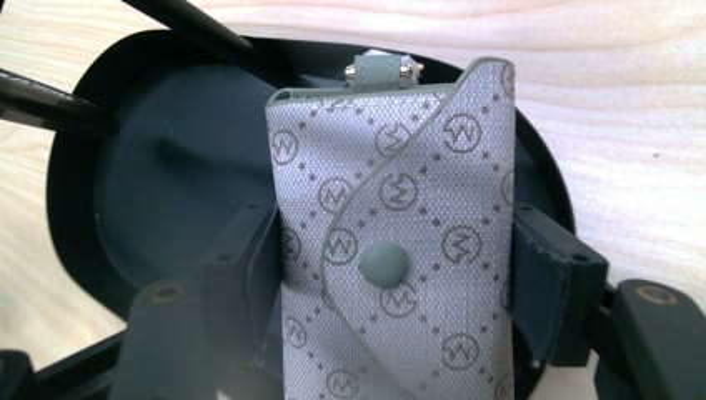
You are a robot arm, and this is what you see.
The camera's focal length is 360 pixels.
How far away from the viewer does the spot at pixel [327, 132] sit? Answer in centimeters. 8.1 cm
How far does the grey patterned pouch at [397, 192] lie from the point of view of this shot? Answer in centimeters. 7.9 cm
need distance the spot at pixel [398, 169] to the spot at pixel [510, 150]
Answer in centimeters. 2.4 cm
